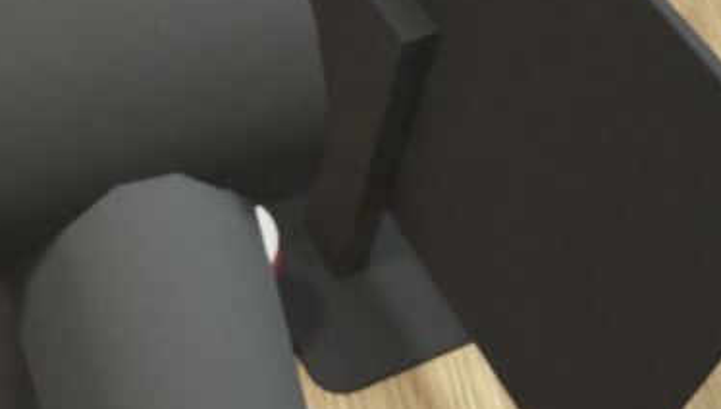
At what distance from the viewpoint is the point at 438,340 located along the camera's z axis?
1.013m

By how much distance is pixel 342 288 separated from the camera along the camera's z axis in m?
1.025

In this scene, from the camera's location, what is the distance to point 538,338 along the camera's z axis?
0.844 meters

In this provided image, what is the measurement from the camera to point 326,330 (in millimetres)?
1002

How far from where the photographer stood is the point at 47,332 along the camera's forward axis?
34.2cm

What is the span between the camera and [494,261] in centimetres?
85.9

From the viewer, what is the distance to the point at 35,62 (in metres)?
0.313

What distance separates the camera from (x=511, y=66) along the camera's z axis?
0.765 meters
